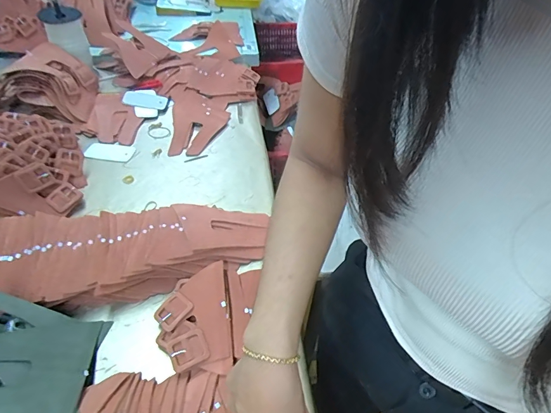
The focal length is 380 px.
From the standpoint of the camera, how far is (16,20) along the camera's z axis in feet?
3.64

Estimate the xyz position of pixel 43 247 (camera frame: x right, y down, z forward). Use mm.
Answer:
(-354, 62, 607)

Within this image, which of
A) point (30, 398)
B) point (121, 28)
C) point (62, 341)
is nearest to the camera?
point (30, 398)

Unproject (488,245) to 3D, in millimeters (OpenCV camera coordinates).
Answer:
(112, 20, 196)

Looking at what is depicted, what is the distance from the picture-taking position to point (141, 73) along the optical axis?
100.2 cm

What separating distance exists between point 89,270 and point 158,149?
36.2 centimetres

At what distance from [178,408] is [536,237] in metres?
0.44

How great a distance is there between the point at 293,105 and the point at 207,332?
0.93 m

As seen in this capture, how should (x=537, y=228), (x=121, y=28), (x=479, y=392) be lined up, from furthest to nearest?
(x=121, y=28), (x=479, y=392), (x=537, y=228)

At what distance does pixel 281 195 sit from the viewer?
403 mm

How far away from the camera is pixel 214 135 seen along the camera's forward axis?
0.91 metres

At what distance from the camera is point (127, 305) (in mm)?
608

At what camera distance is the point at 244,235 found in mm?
677

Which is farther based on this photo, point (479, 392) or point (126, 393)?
point (126, 393)

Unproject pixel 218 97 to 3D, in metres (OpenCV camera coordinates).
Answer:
(-0.149, -0.288, 1.016)

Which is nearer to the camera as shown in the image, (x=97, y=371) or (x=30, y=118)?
(x=97, y=371)

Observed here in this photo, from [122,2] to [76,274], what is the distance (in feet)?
3.38

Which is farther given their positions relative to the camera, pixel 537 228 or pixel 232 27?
pixel 232 27

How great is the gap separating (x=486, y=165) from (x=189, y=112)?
86.8cm

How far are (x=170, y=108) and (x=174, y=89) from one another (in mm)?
79

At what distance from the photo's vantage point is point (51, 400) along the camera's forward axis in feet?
1.51

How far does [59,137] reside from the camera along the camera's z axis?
805 mm

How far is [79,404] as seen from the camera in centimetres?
47.7
